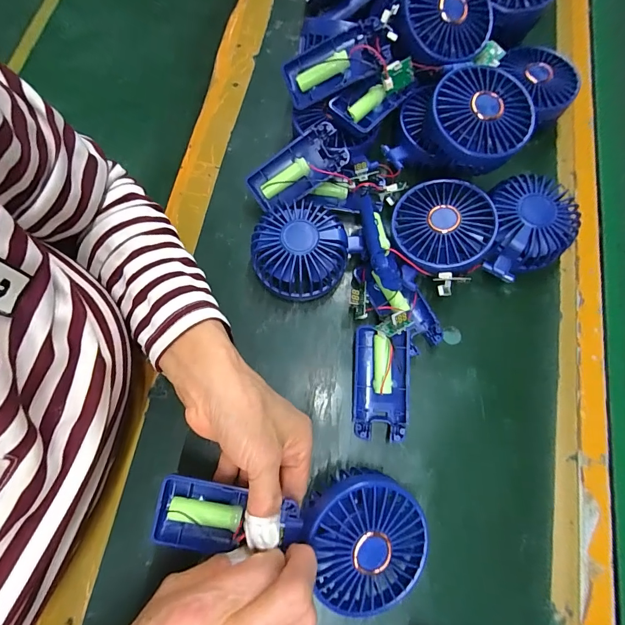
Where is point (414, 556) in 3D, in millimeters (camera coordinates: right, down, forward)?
(69, 165, 245)

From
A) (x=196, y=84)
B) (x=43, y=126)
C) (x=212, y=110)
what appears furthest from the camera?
(x=196, y=84)

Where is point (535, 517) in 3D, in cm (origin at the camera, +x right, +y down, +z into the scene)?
(17.9, 16.5, 29.1)

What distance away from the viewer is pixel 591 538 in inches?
11.14

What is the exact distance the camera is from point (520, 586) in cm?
27.6

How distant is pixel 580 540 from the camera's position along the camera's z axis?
0.282 m

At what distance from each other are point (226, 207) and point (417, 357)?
235 mm

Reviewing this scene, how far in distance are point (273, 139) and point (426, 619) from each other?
1.456 feet

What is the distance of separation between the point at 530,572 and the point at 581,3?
0.693 metres

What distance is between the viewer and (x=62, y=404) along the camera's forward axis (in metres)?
0.199

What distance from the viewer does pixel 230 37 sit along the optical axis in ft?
1.394

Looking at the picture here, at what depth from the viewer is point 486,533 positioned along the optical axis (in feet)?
0.945

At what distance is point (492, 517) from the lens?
0.292 meters

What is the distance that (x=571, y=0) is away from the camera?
1.628 ft

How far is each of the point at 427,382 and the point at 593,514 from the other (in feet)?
0.531

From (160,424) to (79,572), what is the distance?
0.113 metres

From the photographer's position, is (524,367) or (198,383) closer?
(198,383)

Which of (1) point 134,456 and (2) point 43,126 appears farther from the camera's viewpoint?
(1) point 134,456

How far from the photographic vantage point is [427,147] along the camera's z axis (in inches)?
13.00

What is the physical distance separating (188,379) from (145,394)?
10.2 cm

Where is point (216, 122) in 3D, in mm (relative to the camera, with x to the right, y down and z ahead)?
(-104, -204, 390)

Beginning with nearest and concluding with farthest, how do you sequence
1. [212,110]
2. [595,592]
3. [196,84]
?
[595,592]
[212,110]
[196,84]

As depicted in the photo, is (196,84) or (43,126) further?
(196,84)
